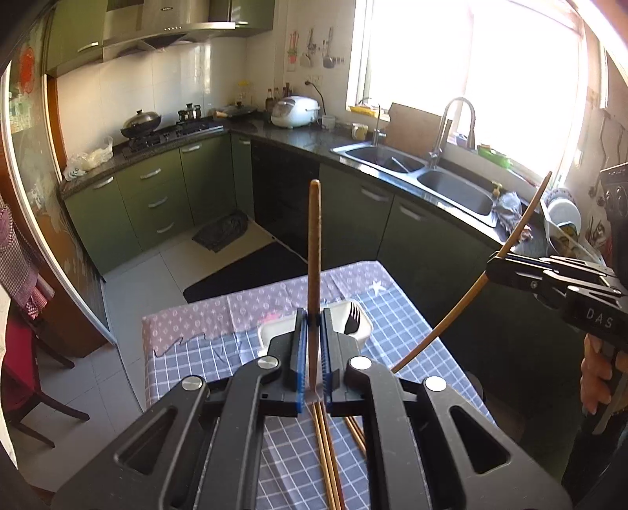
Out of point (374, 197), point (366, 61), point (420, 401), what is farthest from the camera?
point (366, 61)

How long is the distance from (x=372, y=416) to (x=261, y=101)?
2.238 metres

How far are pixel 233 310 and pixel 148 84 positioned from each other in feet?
6.468

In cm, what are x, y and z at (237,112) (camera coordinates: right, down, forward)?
(-57.3, -111.0, 155.7)

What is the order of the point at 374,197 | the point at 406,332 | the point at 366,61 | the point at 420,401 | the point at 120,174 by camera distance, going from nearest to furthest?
the point at 420,401
the point at 406,332
the point at 374,197
the point at 120,174
the point at 366,61

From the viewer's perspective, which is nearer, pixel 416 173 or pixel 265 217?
pixel 416 173

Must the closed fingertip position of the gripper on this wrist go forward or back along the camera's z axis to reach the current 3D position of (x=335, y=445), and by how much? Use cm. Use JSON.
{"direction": "forward", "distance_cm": 17.4}

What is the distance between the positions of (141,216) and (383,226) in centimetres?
153.8

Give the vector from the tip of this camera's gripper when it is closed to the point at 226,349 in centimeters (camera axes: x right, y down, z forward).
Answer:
(-16.5, 14.5, 29.5)

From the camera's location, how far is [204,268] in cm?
156.4

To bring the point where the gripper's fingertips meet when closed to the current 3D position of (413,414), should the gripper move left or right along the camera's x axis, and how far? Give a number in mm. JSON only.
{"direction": "right", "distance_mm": 35}

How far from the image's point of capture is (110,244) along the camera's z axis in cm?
125.4

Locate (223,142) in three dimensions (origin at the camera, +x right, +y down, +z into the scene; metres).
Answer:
(-0.642, -0.830, 1.528)

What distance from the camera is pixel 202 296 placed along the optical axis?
1.377 meters

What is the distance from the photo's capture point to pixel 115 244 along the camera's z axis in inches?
50.51

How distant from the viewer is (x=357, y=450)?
29.5 cm

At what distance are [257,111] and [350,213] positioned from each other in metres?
1.416

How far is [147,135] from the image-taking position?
1294 millimetres

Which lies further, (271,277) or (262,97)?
(262,97)

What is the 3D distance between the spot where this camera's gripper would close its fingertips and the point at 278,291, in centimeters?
42.3

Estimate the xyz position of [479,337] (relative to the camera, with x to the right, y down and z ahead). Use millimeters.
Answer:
(722, 348, 818)

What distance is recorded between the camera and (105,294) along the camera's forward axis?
1.261 m

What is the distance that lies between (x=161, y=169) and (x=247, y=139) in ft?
2.008

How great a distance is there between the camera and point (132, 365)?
3.144 feet

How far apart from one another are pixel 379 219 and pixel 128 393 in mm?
1530

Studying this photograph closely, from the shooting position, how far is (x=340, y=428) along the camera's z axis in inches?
12.86

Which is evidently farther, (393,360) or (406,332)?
(406,332)
